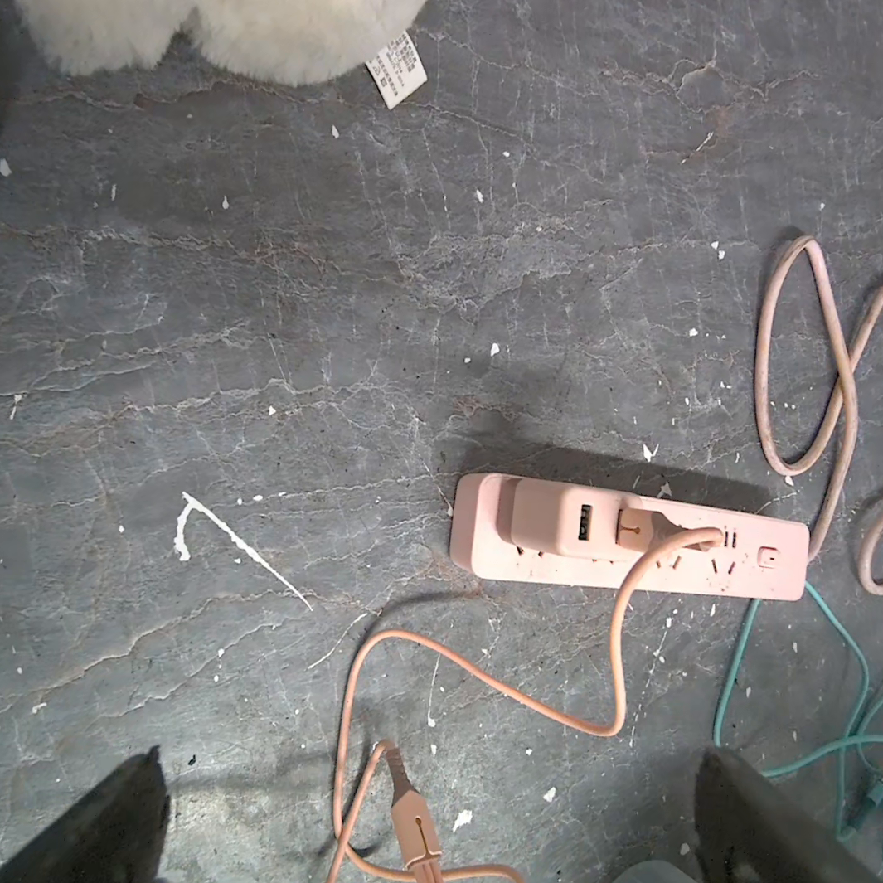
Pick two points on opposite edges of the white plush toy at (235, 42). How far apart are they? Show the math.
Physical size ≈ 12.5 cm
Opposite edges: (36, 42), (388, 42)
Size in pixels = 388 - 36 = 352 px
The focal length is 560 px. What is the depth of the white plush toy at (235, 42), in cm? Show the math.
Distance from the camera = focal length · physical size / size in pixels = 560 · 12.5 / 352 = 19.9 cm
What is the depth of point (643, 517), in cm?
20.5
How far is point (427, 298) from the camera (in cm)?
25.9
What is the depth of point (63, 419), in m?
0.202
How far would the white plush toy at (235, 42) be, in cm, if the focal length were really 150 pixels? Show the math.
Distance from the camera = focal length · physical size / size in pixels = 150 · 12.5 / 352 = 5.3 cm
